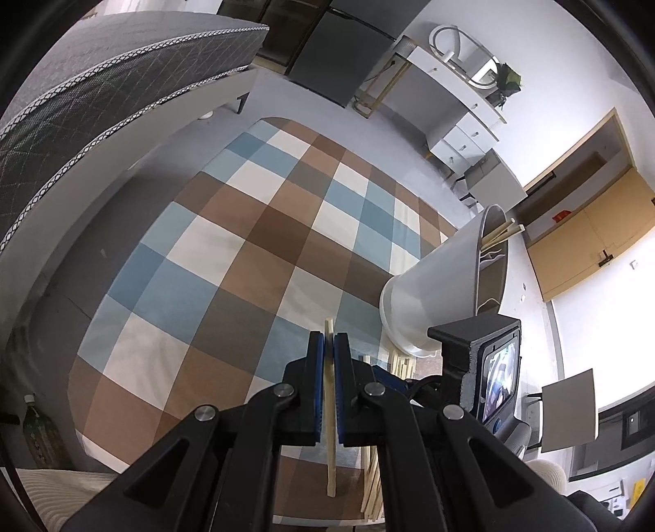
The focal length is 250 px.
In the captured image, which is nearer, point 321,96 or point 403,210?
point 403,210

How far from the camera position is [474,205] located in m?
1.830

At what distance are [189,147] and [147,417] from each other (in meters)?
0.880

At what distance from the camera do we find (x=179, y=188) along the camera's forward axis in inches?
24.76

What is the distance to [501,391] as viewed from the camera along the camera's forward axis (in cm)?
13.3

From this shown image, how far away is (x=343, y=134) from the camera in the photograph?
1264mm

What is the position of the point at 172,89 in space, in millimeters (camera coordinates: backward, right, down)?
(-426, -404, -501)

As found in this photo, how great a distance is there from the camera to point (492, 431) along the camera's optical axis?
12.4 cm

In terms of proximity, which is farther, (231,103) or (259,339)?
(231,103)

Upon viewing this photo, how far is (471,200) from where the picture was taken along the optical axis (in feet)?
5.886

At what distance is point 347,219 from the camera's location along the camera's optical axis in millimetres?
356

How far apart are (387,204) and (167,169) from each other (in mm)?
682

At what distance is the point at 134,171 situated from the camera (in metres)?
0.563

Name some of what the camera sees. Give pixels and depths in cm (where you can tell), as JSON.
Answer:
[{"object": "checked cloth", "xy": [246, 246], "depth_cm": 25.9}, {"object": "pale chopstick", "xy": [330, 450]}, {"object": "grey quilted mattress", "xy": [102, 102]}, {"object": "white utensil holder", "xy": [438, 282], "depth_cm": 22.3}, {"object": "bottle", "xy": [37, 434]}]

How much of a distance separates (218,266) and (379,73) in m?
2.132

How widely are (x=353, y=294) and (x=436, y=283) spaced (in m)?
0.105

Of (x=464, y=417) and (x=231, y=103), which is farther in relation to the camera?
(x=231, y=103)

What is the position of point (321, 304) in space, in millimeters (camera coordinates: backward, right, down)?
(-272, -5, 27)
